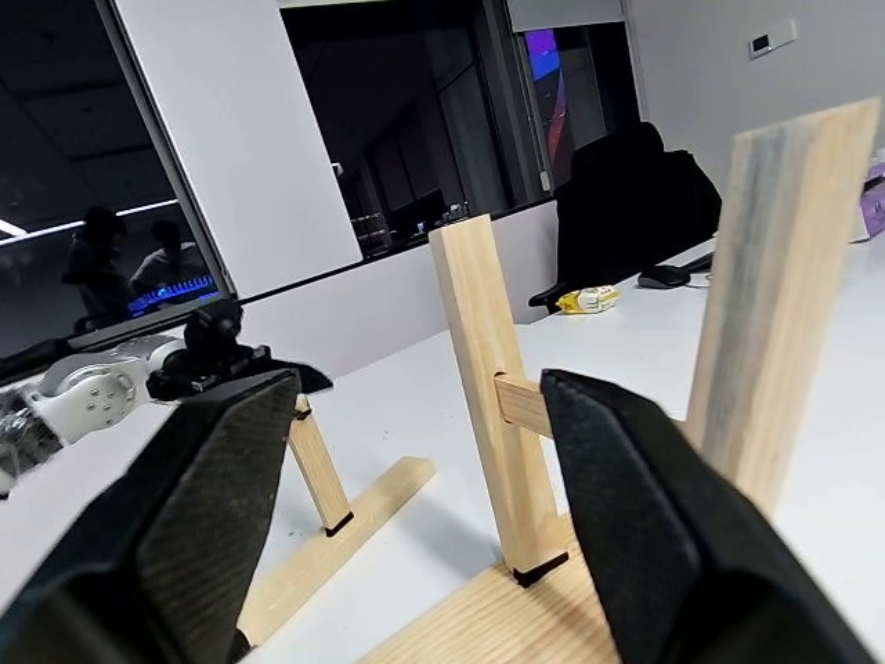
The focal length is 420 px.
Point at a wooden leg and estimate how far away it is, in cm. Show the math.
Position in the image: (465, 255)
Endpoints: (458, 225), (540, 572)
Apparent size = sqrt((540 - 458)^2 + (572 - 225)^2) = 357 px
Real size: about 21.3 cm
Distance = focal length * real size / apparent size = 420 * 21.3 / 357 = 25.1 cm
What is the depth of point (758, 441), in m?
0.13
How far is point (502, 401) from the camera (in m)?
0.25
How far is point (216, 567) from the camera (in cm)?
6.8
